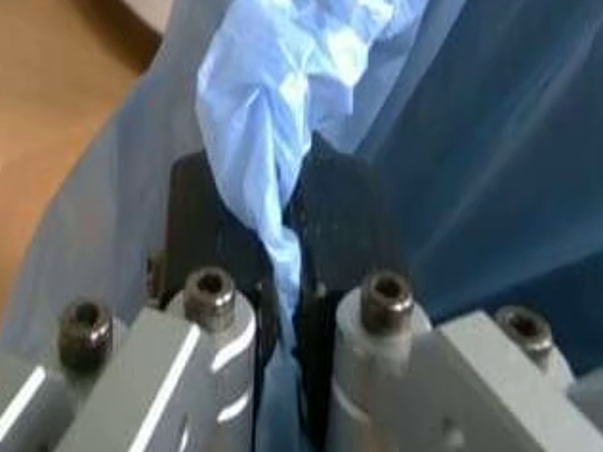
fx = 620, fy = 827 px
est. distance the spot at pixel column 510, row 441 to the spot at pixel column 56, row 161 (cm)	54.3
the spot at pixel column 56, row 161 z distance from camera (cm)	54.9
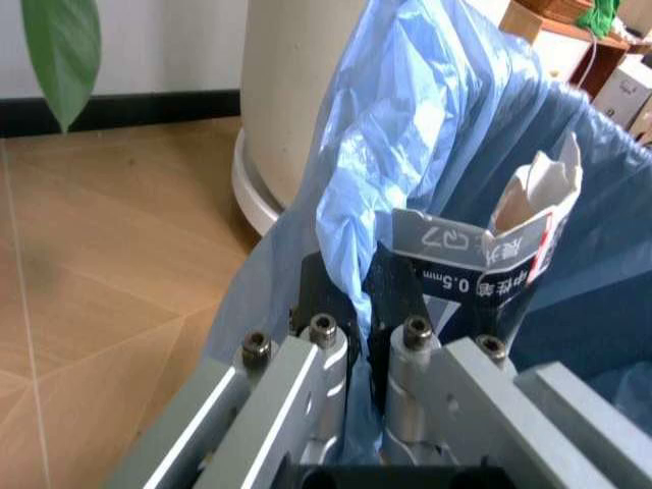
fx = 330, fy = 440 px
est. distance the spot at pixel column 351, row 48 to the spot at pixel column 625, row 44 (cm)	190.2
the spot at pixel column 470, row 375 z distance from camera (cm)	6.8
